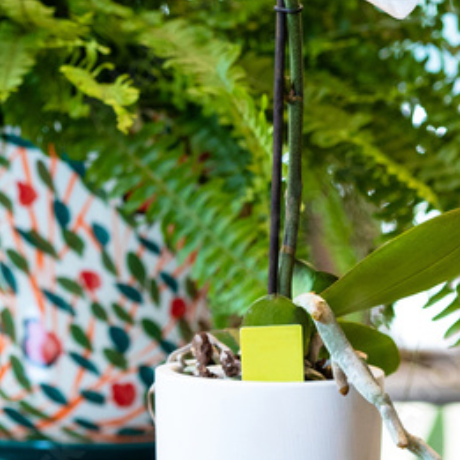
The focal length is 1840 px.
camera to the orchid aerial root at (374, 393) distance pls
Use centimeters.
It's 60 centimeters away.

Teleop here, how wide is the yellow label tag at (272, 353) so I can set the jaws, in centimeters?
Maybe 2 centimeters.

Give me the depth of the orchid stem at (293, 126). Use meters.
Maybe 0.62 meters.

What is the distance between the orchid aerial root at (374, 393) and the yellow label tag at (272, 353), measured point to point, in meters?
Approximately 0.04 meters.

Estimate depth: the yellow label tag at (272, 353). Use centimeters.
The camera is 62 centimeters from the yellow label tag at (272, 353).

